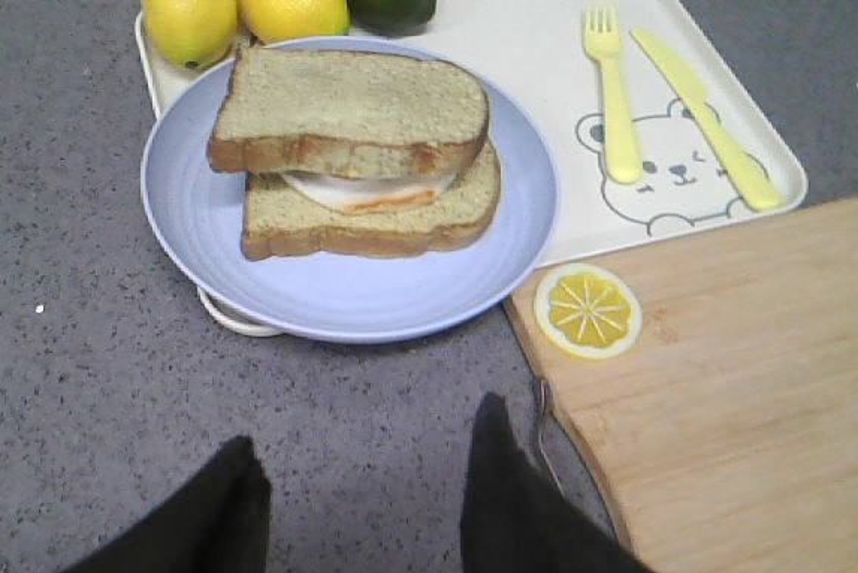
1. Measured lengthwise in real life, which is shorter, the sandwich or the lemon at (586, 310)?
the lemon
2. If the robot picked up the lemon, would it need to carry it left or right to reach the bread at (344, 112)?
left
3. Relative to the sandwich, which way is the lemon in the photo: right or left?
right
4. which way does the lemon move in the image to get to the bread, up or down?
up
